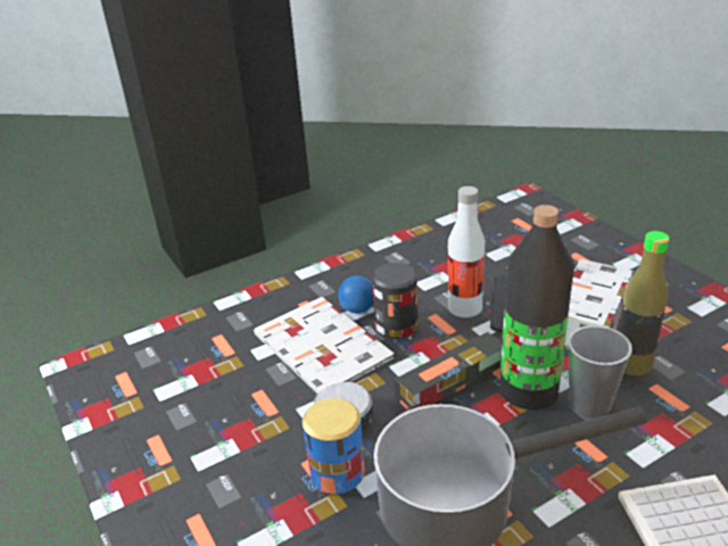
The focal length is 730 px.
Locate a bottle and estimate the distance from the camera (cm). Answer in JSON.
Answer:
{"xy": [536, 314], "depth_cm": 97.3}

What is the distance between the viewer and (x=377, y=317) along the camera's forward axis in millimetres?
1222

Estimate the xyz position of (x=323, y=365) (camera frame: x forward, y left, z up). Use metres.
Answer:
(1.164, 0.065, -0.148)

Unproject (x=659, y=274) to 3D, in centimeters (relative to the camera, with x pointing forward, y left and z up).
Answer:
(103.3, -41.9, -0.3)

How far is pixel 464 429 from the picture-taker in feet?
3.172

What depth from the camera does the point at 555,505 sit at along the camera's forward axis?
3.050 ft

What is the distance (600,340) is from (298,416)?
1.496ft

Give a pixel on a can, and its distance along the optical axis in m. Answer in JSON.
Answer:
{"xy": [395, 299], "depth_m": 1.176}

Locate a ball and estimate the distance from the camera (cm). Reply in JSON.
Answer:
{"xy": [356, 295], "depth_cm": 124.6}

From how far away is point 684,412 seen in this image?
3.446 ft

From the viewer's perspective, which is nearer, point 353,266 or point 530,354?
point 530,354

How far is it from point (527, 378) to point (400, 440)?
0.693 feet

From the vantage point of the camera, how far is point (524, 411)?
1070mm

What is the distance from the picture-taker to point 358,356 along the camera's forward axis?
3.862 ft

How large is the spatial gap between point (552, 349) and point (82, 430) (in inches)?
27.52

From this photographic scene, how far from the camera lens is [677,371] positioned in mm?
1122

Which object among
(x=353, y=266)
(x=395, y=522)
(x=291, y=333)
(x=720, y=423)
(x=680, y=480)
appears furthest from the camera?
(x=353, y=266)

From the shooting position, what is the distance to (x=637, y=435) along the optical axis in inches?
40.15

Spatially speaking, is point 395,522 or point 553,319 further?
point 553,319

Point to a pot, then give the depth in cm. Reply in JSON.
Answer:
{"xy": [461, 471], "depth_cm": 97.9}

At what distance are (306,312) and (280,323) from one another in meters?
0.053
